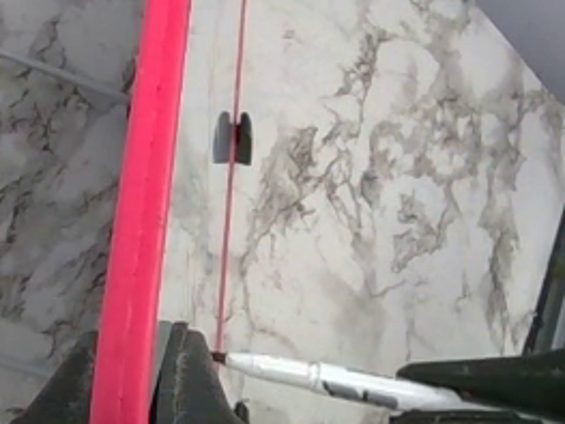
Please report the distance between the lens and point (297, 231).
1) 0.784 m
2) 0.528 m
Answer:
2
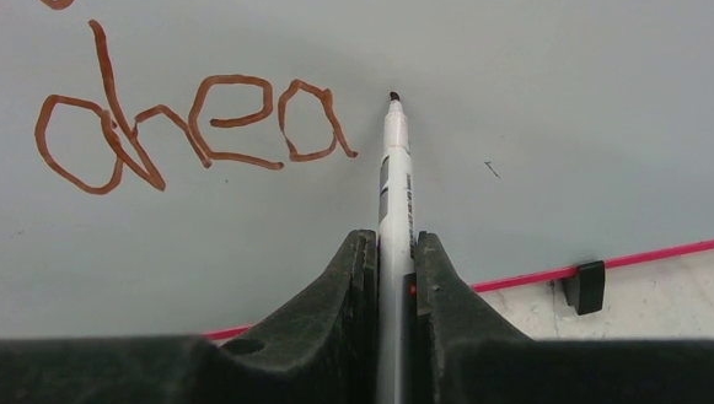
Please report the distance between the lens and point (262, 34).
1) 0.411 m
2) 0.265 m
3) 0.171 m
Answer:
3
